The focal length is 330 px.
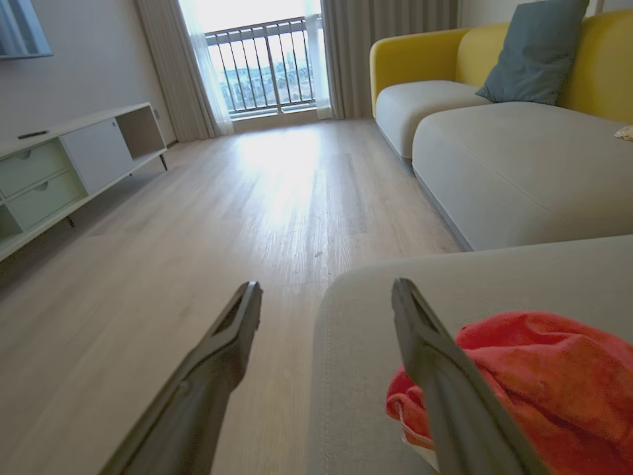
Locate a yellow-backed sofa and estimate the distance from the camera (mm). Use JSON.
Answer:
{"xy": [529, 158], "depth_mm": 777}

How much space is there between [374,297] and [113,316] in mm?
995

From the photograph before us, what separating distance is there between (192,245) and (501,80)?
1.514m

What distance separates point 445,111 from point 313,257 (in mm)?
839

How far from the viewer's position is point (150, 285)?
1208 millimetres

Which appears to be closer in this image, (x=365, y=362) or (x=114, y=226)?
(x=365, y=362)

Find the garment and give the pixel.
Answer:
[562, 383]

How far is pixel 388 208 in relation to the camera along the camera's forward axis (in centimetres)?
143.7

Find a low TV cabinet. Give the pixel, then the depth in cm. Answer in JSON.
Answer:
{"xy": [21, 190], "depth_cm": 136.2}

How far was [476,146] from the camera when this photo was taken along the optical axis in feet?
3.092

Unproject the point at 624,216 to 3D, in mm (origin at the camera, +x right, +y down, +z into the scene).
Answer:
(540, -37, 550)

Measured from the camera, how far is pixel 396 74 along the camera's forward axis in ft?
7.955

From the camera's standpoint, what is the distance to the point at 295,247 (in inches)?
50.33

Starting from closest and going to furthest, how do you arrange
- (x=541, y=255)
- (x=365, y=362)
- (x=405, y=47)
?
(x=365, y=362), (x=541, y=255), (x=405, y=47)

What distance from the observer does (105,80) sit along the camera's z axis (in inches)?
94.36

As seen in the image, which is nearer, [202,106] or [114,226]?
[114,226]

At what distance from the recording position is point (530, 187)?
686 millimetres

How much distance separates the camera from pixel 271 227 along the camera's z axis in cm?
146.1

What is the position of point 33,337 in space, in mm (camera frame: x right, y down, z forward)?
(-918, 325, 1056)

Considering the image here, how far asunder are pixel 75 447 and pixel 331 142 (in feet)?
7.468
